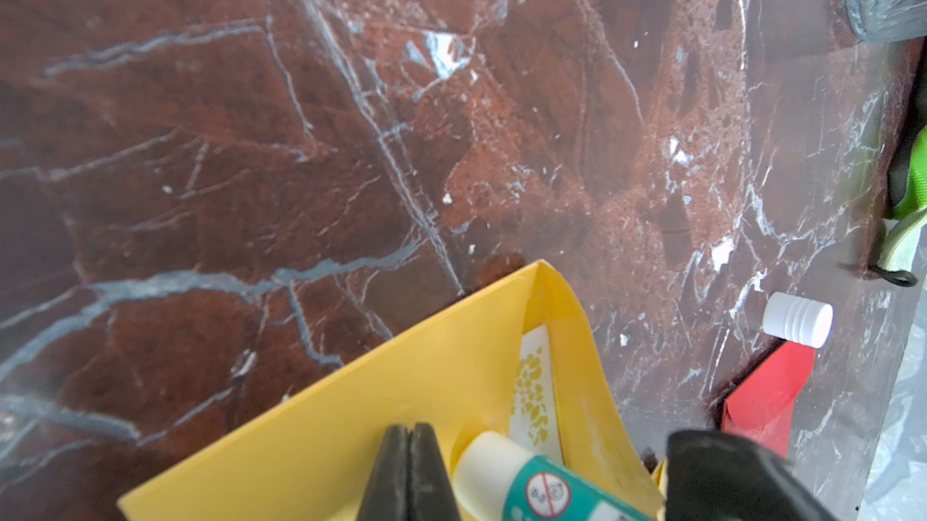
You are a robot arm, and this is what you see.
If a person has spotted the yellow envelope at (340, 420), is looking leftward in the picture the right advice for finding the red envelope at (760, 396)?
no
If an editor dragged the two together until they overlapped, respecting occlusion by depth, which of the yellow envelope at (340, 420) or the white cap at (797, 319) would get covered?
the white cap
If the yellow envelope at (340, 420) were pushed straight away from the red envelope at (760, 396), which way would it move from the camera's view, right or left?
left
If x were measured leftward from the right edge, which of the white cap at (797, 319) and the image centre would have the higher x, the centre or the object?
the centre
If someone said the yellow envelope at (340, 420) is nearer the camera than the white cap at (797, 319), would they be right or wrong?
right
